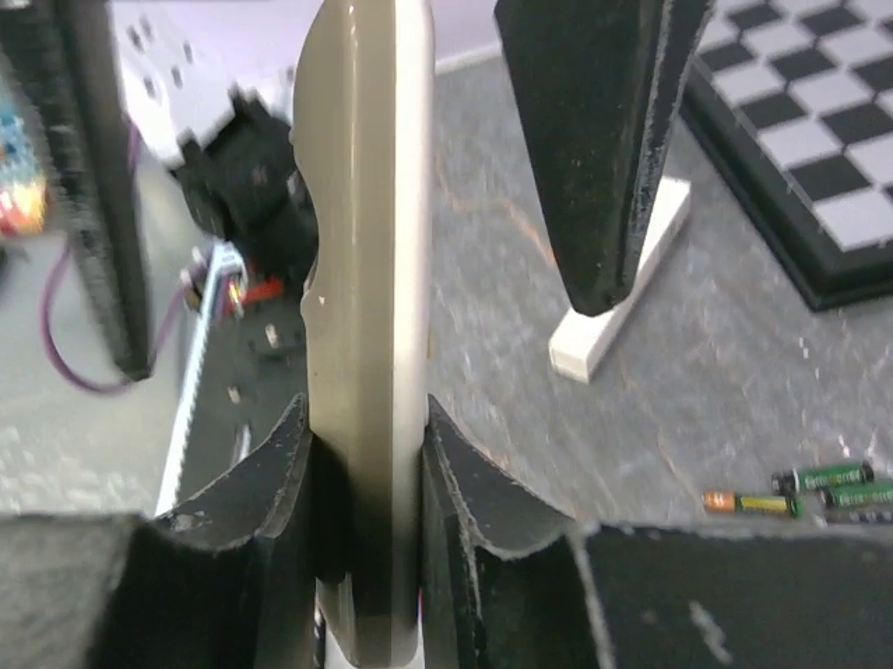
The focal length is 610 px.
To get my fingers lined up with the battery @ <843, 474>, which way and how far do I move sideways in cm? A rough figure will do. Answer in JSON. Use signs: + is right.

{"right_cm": 23}

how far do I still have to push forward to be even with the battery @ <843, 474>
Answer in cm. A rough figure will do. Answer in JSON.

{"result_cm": 5}

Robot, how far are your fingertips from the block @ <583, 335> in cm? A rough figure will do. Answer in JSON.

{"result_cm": 25}

